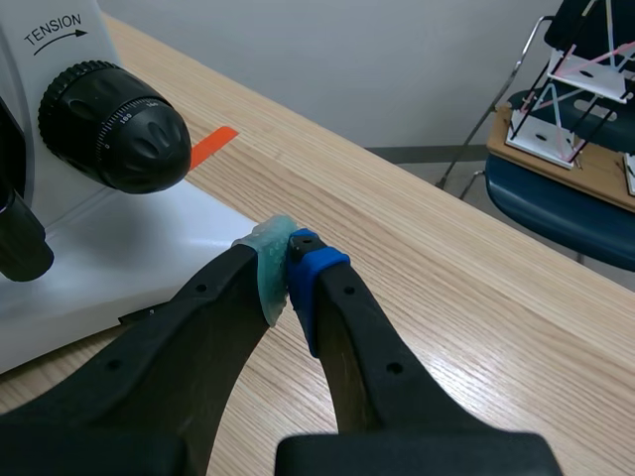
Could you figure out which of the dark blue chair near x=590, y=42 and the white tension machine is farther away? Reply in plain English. The dark blue chair, I'd say.
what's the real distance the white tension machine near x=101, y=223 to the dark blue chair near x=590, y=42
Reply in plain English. Somewhere around 106.5 centimeters.
